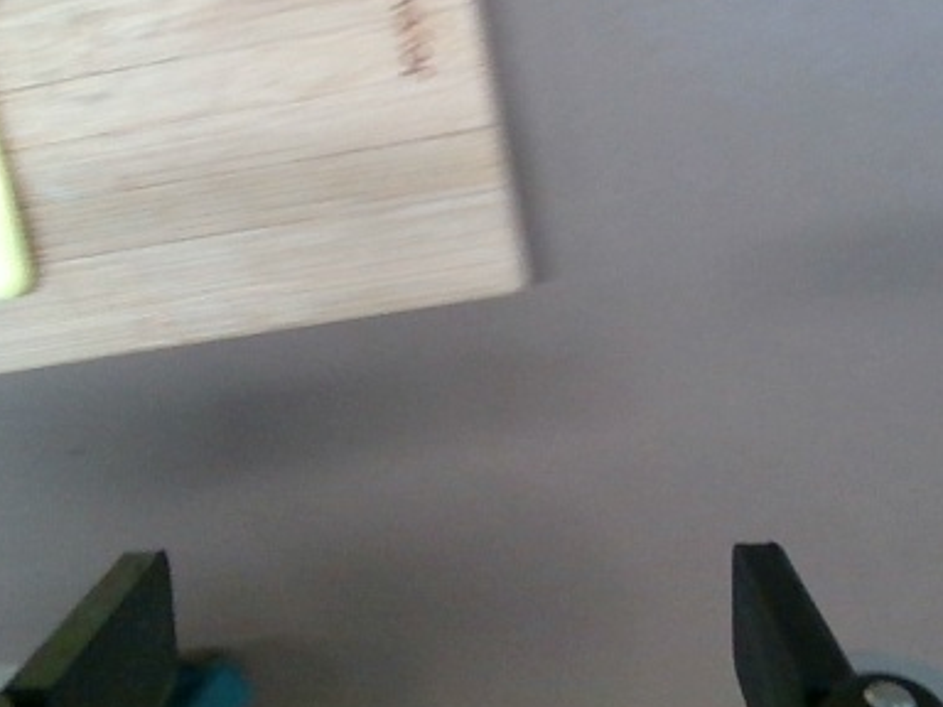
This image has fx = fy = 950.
* **Aim at the cutting board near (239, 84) image vertical direction:** up
* **the cutting board left/right of gripper:** left
* **the cutting board approach depth from the fingertips:** 19 centimeters
